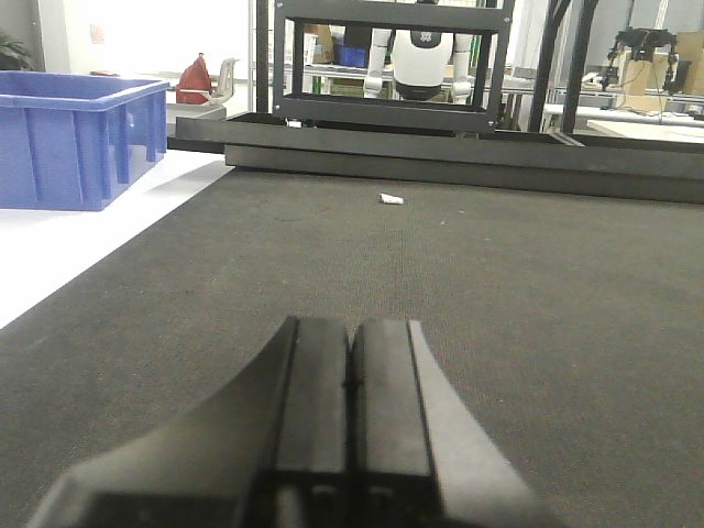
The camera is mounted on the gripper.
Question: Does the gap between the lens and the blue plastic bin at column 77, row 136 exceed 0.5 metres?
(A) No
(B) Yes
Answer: B

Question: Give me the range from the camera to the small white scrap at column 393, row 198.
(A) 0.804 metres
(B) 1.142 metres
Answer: A

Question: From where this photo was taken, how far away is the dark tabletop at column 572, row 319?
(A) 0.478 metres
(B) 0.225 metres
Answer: A

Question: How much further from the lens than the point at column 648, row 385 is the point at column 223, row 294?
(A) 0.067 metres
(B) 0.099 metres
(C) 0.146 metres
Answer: B

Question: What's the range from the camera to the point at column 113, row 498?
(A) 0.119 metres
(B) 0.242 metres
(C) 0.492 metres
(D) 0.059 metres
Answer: D

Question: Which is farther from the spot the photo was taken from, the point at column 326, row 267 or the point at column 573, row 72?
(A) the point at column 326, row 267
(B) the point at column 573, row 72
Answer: B

